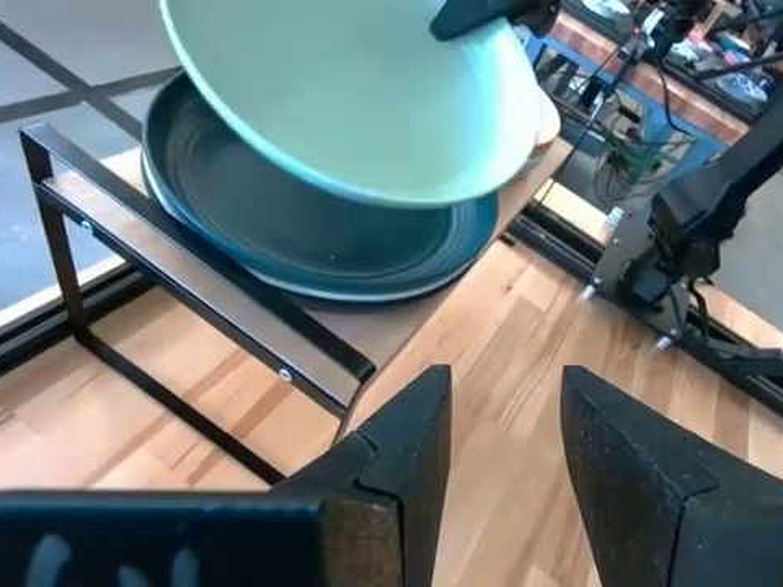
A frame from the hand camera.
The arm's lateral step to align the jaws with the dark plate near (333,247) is 0.082 m to the left.
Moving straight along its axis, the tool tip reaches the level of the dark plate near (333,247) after 0.182 m.
